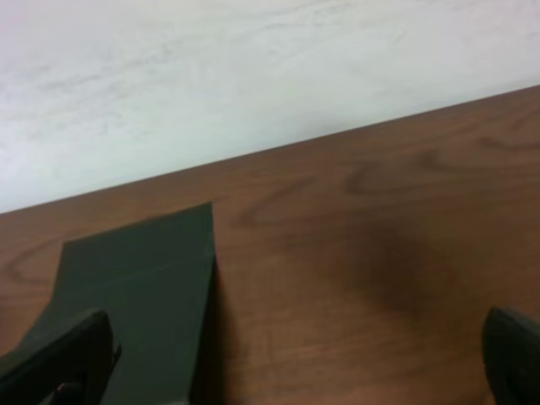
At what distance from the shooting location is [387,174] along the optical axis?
17.63 inches

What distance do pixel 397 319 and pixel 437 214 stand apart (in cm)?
12.6

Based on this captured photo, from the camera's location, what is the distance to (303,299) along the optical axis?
384mm

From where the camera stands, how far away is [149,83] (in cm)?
46.4

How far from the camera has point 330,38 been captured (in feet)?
1.445

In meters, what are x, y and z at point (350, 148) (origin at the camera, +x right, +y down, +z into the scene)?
(0.104, -0.070, 0.486)

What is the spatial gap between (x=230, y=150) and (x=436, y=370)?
367 millimetres

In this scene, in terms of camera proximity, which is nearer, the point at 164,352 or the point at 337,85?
the point at 164,352

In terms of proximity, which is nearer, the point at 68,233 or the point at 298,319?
the point at 298,319

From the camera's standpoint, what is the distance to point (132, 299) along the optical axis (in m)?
0.408

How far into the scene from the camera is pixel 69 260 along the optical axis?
0.487 meters

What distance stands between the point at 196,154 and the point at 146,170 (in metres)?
0.078

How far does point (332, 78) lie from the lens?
475 mm

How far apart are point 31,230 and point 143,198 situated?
0.538 ft

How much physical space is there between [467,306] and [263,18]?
1.193 feet

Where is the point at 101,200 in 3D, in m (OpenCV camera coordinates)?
(-0.232, -0.003, 0.541)

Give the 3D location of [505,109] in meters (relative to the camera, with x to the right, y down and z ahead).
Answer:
(0.298, -0.117, 0.461)

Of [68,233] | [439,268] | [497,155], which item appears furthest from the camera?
[68,233]

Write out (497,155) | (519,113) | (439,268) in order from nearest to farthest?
(439,268)
(497,155)
(519,113)

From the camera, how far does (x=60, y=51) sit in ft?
1.416

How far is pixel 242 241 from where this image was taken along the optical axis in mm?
443

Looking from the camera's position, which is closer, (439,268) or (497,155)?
(439,268)

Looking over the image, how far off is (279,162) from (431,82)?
226mm
